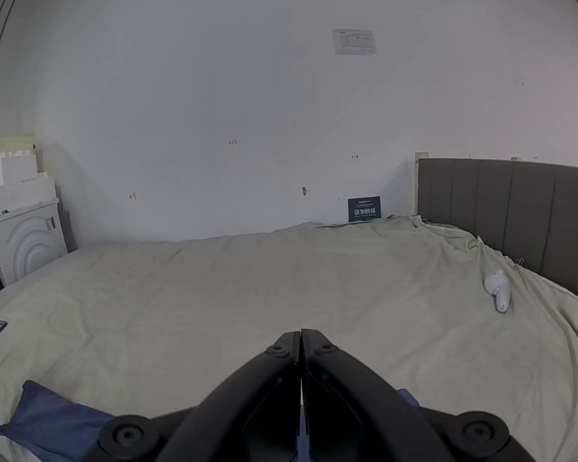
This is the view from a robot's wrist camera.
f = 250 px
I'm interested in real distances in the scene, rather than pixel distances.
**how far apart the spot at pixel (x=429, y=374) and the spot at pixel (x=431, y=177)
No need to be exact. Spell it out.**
Nine hundred six millimetres.

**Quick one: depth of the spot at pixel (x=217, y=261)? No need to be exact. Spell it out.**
Eight hundred fifty-four millimetres.

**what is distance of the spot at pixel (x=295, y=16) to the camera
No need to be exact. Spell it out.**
Nine hundred seventy-three millimetres.

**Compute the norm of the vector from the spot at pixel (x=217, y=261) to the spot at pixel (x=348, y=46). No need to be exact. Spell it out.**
One thousand two hundred nine millimetres.

